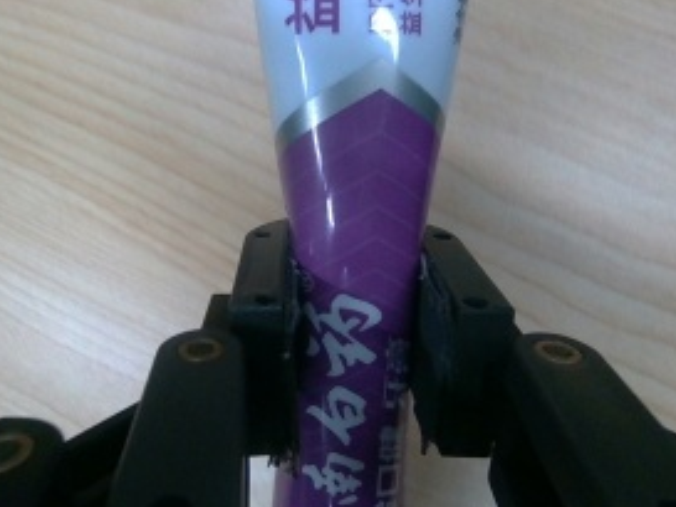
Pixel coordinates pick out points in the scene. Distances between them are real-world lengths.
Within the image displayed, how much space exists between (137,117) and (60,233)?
0.151ft

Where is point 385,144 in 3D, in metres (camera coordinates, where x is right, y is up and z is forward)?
(0.007, 0.016, 0.079)

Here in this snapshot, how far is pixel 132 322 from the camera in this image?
0.549ft

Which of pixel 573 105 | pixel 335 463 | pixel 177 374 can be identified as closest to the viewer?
pixel 177 374

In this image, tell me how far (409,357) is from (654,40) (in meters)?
0.141

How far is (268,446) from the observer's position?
81mm

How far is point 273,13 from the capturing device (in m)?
0.076

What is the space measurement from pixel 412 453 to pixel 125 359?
93mm

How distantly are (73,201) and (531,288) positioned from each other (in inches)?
5.79

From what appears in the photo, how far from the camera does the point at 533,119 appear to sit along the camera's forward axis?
169 mm

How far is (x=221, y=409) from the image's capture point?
60 millimetres

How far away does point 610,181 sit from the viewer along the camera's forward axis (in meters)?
0.167

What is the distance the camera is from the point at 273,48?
0.256ft

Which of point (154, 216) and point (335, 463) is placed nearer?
point (335, 463)

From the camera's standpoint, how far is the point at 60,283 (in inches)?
6.64

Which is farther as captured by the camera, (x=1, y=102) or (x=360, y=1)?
(x=1, y=102)

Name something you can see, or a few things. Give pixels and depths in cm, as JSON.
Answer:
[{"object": "purple-and-white toothpaste tube", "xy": [352, 132], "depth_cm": 7.8}]

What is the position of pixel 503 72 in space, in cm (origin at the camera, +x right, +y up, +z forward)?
(5.1, 5.6, 17.0)
